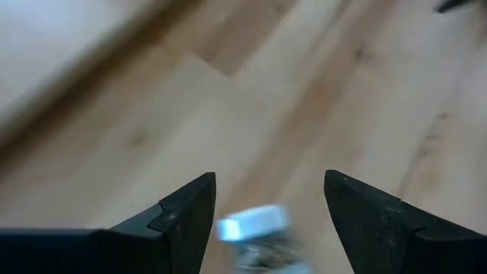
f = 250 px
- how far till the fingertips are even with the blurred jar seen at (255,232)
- 0.04 metres
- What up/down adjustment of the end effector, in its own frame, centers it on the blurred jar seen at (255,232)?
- 0.07 metres down
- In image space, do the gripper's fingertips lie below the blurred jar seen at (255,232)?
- no
